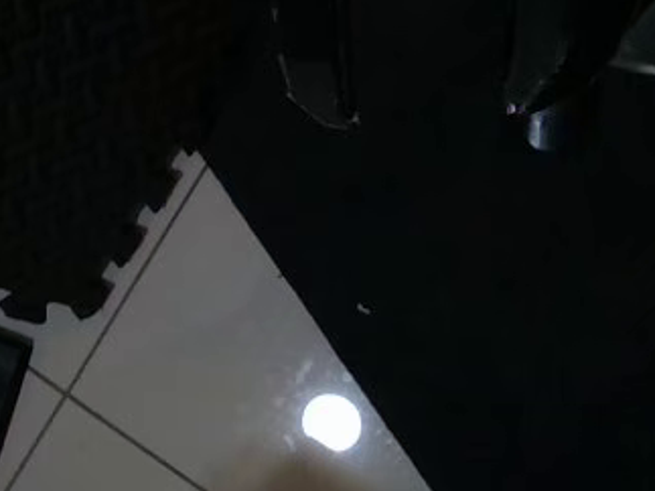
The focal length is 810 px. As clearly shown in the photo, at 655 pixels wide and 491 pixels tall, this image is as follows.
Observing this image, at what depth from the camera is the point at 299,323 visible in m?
0.612

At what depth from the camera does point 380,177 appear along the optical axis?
23.61 inches

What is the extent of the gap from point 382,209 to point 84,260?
0.739 ft

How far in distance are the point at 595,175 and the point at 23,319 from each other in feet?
1.416

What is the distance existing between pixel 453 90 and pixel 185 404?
0.316 meters

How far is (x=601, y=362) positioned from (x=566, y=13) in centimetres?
54.6

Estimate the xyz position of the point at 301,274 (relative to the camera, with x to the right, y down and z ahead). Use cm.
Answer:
(-1.9, 2.2, 60.9)

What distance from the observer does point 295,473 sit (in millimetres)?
619

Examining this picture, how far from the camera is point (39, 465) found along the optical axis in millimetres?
647

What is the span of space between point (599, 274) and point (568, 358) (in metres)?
0.066

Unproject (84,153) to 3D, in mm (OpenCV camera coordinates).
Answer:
(-164, -63, 547)

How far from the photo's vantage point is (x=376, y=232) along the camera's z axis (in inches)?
23.68

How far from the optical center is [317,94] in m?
0.092

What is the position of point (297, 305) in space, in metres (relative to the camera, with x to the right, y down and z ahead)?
(-0.022, 0.045, 0.611)

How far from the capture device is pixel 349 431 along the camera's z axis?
611 millimetres

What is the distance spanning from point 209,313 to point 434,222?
0.608 ft

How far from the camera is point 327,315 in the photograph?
60.8 centimetres

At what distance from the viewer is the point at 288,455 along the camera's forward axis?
0.619 metres
